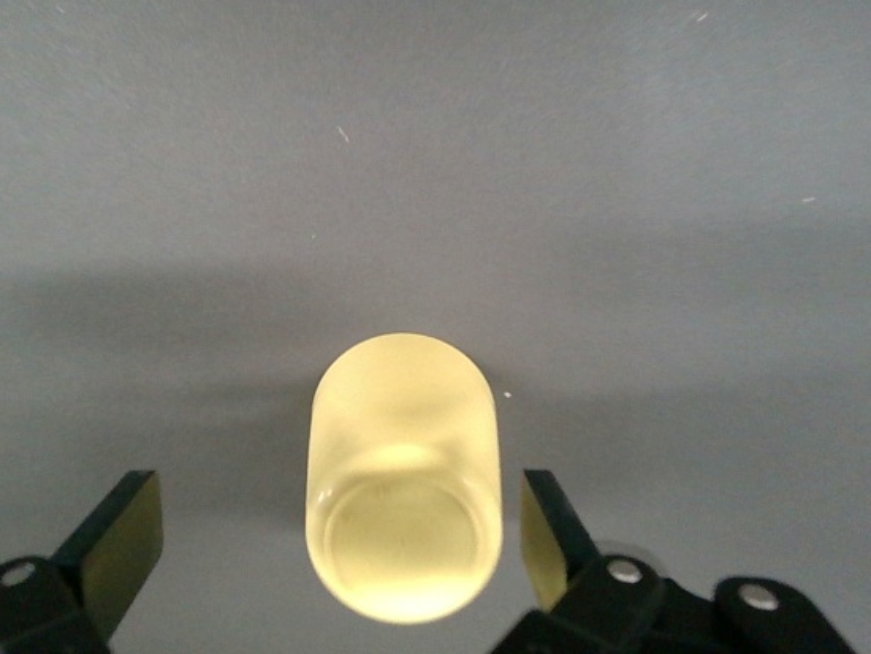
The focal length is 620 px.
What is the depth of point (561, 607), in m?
0.094
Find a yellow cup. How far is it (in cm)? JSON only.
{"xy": [404, 471], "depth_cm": 17.1}
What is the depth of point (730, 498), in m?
0.259
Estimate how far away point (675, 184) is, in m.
0.234
